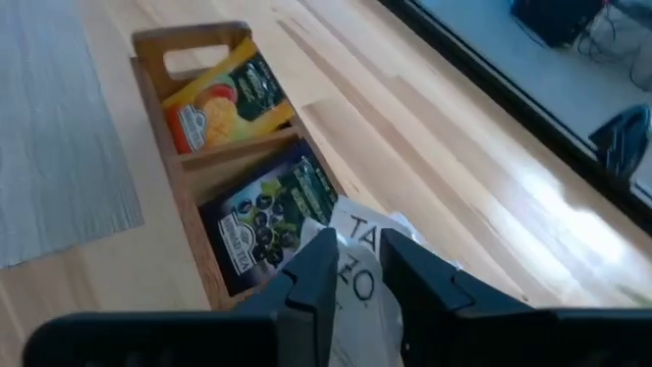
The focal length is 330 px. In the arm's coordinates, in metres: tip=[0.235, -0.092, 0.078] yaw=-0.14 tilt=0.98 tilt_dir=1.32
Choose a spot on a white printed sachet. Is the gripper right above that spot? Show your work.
White printed sachet: pixel (362, 267)
Where the gripper would land: (364, 240)
Gap right in the image ~ -0.002 m
Gap up in the image ~ -0.011 m
Image right, in the arm's axes = (cos(yaw), sin(yaw)) = (cos(-0.14), sin(-0.14)) = (0.990, -0.140)
Image up, in the arm's axes = (-sin(yaw), cos(yaw)) = (0.140, 0.990)
Move = gap right * image right + gap up * image up = -0.002 * (0.990, -0.140) + (-0.011) * (0.140, 0.990) = (-0.004, -0.011) m
Goal = tip + move = (0.235, -0.092) + (-0.004, -0.011) = (0.231, -0.103) m
Length of the move = sqrt((-0.004)**2 + (-0.011)**2) = 0.012 m
Lined up (within 0.02 m)? 0.012 < 0.02, so yes
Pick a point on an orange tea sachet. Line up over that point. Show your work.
Orange tea sachet: pixel (219, 102)
Where the gripper would land: (364, 240)
Gap right in the image ~ -0.073 m
Gap up in the image ~ 0.108 m
Image right, in the arm's axes = (cos(yaw), sin(yaw)) = (cos(-0.14), sin(-0.14)) = (0.990, -0.140)
Image up, in the arm's axes = (-sin(yaw), cos(yaw)) = (0.140, 0.990)
Move = gap right * image right + gap up * image up = -0.073 * (0.990, -0.140) + 0.108 * (0.140, 0.990) = (-0.057, 0.117) m
Goal = tip + move = (0.235, -0.092) + (-0.057, 0.117) = (0.178, 0.025) m
Length of the move = sqrt((-0.057)**2 + 0.117**2) = 0.130 m
Lined up already (within 0.02 m)? 0.130 >= 0.02, so no
